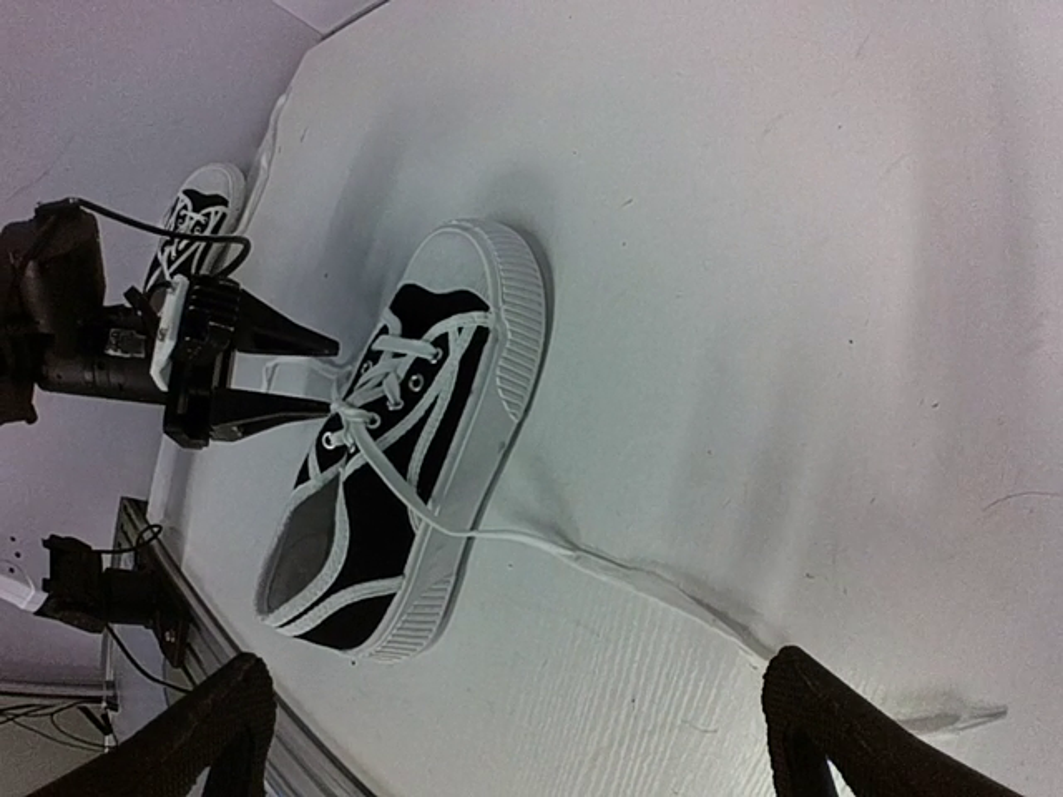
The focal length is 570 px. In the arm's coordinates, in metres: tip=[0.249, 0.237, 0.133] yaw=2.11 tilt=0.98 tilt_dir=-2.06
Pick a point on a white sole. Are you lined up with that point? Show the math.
White sole: at (416, 618)
Where the gripper would land if it went straight down: (745, 622)
Error right in the image ≈ -0.155 m
Error up in the image ≈ 0.002 m
Image right, in the arm's axes = (cos(yaw), sin(yaw)) = (cos(2.11), sin(2.11)) = (-0.513, 0.858)
Image up, in the arm's axes = (-sin(yaw), cos(yaw)) = (-0.858, -0.513)
Move = error right × image right + error up × image up = -0.155 × (-0.513, 0.858) + 0.002 × (-0.858, -0.513) = (0.078, -0.134) m
Goal = tip + move = (0.249, 0.237) + (0.078, -0.134) = (0.327, 0.103) m
Length of the move = √(0.078² + (-0.134)²) = 0.155 m
Lined up (within 0.02 m)? 0.155 ≥ 0.02, so no
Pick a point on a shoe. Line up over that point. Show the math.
Shoe: at (401, 469)
Where the gripper would land if it went straight down: (745, 622)
Error right in the image ≈ -0.134 m
Error up in the image ≈ 0.071 m
Image right, in the arm's axes = (cos(yaw), sin(yaw)) = (cos(2.11), sin(2.11)) = (-0.513, 0.858)
Image up, in the arm's axes = (-sin(yaw), cos(yaw)) = (-0.858, -0.513)
Move = error right × image right + error up × image up = -0.134 × (-0.513, 0.858) + 0.071 × (-0.858, -0.513) = (0.008, -0.151) m
Goal = tip + move = (0.249, 0.237) + (0.008, -0.151) = (0.257, 0.086) m
Length of the move = √(0.008² + (-0.151)²) = 0.151 m
Lined up already (within 0.02 m)? 0.151 ≥ 0.02, so no
